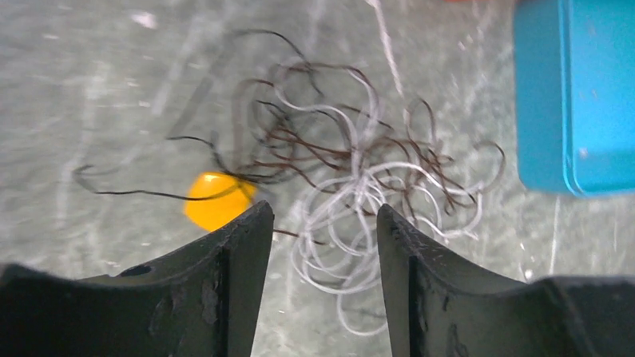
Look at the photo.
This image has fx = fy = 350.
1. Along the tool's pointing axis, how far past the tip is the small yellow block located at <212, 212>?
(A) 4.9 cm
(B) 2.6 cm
A
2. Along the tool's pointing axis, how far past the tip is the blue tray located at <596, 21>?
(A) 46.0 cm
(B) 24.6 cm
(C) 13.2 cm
B
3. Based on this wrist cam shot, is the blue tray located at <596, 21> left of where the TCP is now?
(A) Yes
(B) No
B
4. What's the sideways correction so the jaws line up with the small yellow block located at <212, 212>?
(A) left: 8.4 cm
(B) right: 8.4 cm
A
